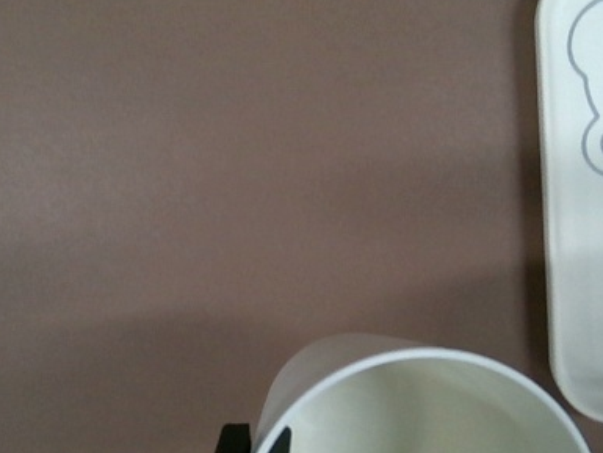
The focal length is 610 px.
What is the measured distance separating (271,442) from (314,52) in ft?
0.662

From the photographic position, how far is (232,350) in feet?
0.975

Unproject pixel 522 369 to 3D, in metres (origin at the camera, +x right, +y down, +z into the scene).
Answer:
(0.109, 0.071, 0.298)

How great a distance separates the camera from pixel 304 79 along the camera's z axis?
0.288 meters

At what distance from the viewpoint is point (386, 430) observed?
0.199 m

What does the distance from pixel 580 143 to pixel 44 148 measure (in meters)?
0.254

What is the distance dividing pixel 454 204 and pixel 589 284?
7.5cm

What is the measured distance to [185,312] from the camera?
11.65 inches

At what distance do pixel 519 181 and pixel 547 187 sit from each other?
13 mm

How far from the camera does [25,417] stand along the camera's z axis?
0.984 feet

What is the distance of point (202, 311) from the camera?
29.6 centimetres

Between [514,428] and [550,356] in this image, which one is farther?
[550,356]

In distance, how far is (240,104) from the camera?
28.9cm

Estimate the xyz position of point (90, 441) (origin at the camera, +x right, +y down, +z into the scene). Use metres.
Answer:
(-0.107, 0.109, 0.301)

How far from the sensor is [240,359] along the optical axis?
298 mm

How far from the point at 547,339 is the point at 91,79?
0.831 feet

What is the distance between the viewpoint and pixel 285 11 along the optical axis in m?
0.286

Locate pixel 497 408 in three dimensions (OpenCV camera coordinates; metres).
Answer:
(0.056, 0.052, 0.172)

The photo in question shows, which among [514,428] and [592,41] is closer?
[514,428]

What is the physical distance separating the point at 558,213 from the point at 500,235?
1.12 inches
